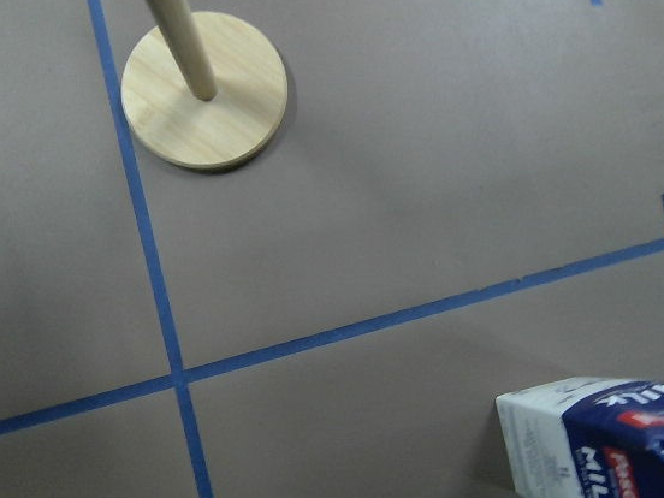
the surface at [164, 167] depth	43.0 cm
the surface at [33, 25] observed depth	44.4 cm
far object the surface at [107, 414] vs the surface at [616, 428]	the surface at [107, 414]
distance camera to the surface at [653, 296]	42.8 cm
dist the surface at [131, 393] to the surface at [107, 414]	2.1 cm
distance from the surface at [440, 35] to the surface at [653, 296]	26.7 cm
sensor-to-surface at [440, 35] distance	45.6 cm
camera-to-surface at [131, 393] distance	40.3 cm
